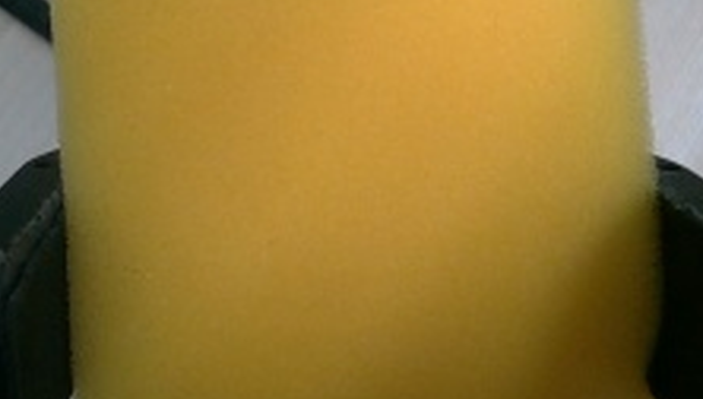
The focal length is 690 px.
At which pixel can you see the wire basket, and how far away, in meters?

I can't tell, because I don't see any wire basket.

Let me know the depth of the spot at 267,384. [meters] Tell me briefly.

Approximately 0.080 m.

